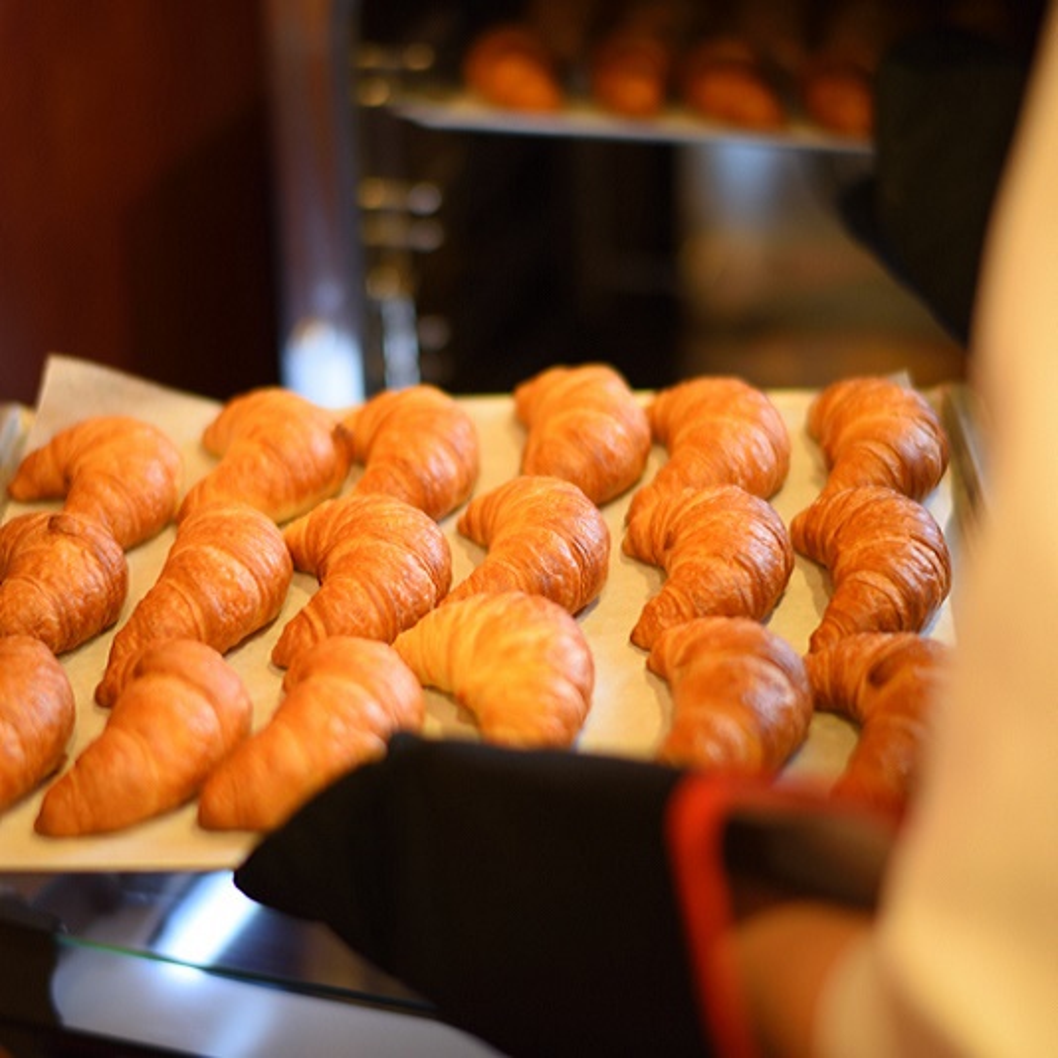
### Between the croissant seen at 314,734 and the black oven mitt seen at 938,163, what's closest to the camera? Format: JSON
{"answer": "croissant"}

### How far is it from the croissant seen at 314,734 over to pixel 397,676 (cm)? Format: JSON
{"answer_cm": 5.7}

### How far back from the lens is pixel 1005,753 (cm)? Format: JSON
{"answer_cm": 84.2}

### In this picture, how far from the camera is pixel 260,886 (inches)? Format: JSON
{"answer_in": 42.3}

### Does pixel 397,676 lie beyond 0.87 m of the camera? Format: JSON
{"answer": true}

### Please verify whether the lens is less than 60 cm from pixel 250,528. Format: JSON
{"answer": false}

